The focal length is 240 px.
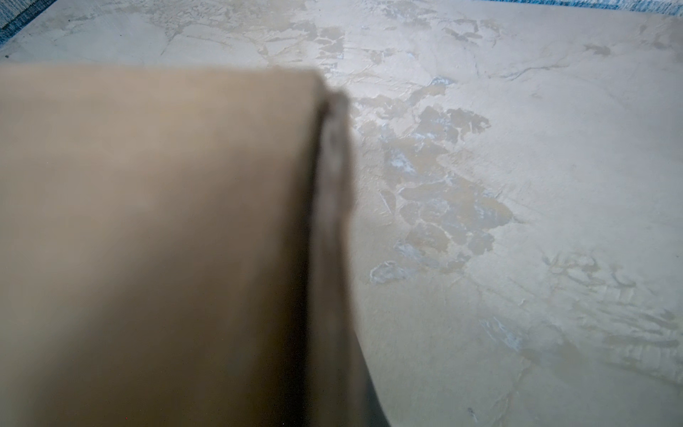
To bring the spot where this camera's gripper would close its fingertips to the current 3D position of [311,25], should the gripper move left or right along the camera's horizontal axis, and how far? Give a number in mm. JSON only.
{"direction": "left", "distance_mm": 32}

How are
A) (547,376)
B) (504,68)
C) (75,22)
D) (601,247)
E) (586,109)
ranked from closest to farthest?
(547,376) → (601,247) → (586,109) → (504,68) → (75,22)

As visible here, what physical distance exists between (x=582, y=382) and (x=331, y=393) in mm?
145

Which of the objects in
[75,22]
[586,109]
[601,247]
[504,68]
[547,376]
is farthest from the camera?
[75,22]

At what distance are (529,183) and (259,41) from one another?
0.315 meters

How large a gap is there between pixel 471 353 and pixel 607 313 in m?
0.090

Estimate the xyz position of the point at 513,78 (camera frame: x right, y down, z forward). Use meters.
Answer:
(0.172, -0.121, 0.234)

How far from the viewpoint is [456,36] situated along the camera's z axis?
266 millimetres

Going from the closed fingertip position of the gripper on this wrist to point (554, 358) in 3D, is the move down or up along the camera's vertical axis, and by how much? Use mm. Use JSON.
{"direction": "down", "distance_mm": 32}

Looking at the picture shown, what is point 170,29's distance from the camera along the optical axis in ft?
1.036

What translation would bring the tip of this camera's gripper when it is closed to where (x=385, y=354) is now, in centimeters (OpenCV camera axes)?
(3.1, 3.4, 5.6)

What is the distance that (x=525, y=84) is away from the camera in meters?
0.230

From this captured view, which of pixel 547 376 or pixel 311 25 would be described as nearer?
pixel 547 376

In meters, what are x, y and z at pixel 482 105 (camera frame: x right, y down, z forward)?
(0.135, -0.092, 0.224)

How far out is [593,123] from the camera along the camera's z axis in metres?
0.207

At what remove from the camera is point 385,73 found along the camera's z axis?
25.1 cm

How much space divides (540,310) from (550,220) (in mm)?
63

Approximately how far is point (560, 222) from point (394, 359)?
0.151 meters

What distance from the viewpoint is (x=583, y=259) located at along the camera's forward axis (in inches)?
6.45

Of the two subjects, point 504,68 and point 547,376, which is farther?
point 504,68

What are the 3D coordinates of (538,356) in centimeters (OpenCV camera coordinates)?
(12.1, 8.2, 14.4)

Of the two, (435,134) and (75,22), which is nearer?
(435,134)

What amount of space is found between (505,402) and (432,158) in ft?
0.523

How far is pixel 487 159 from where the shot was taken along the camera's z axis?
0.200m

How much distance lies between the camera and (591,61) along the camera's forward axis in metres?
0.236

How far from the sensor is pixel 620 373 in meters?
0.138

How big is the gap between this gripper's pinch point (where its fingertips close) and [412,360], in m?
0.080
